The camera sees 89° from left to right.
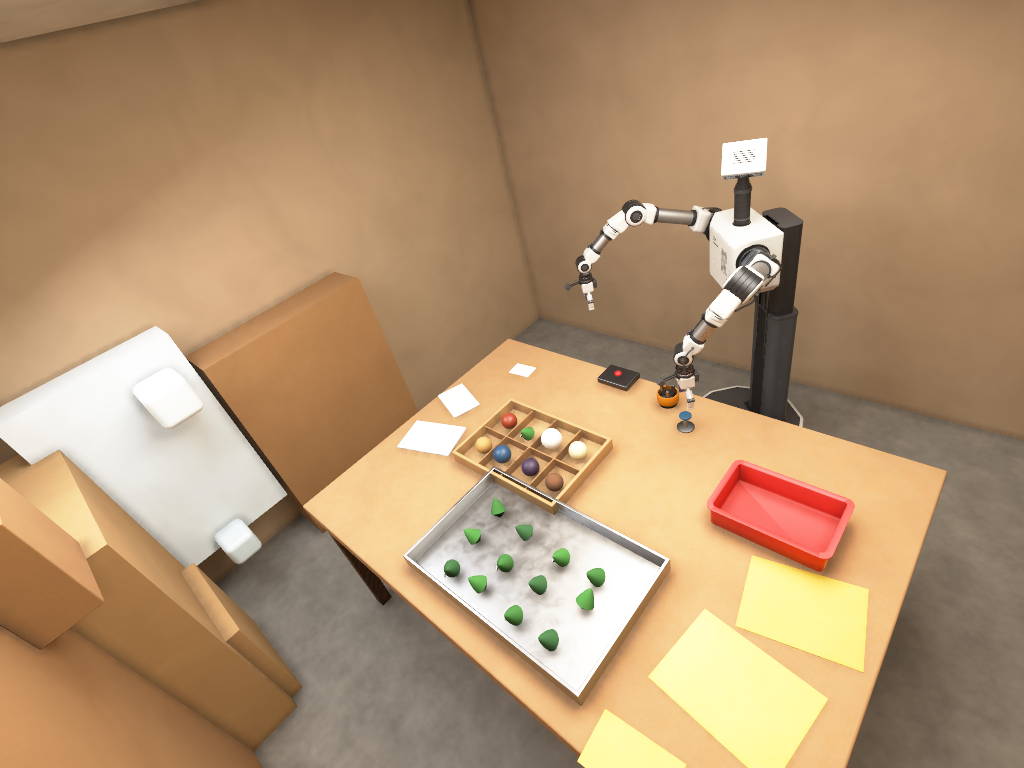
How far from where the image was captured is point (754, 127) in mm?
2533

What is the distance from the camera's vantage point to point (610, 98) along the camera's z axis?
2932 millimetres

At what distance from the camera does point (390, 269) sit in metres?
3.289

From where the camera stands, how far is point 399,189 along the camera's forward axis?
317.9cm

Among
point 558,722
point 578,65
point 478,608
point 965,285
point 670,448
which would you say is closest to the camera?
point 558,722

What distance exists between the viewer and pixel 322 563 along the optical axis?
294.8cm

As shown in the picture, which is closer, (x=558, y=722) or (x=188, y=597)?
(x=558, y=722)

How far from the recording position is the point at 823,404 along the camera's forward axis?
302.8 centimetres

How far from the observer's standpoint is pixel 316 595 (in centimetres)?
278.7

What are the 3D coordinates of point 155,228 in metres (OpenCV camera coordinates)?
(-1.606, -0.701, 2.333)

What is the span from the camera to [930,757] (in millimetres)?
1728

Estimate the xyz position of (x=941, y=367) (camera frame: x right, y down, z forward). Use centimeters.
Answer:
(216.5, -8.3, 261.0)

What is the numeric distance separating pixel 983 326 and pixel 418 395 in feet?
10.435

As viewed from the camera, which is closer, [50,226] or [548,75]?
[50,226]

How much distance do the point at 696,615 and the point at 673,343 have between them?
247.3 cm

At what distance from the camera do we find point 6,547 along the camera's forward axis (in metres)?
1.223

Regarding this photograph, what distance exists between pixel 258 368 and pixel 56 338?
0.776 m

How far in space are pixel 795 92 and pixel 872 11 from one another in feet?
1.211

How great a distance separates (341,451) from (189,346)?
3.172 ft

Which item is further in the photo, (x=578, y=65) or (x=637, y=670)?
(x=578, y=65)

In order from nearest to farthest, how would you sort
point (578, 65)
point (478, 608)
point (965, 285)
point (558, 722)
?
point (558, 722)
point (478, 608)
point (965, 285)
point (578, 65)

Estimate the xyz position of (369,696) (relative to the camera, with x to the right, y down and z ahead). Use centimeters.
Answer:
(-63.4, 139.0, 230.3)

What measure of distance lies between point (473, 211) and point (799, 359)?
7.648 feet
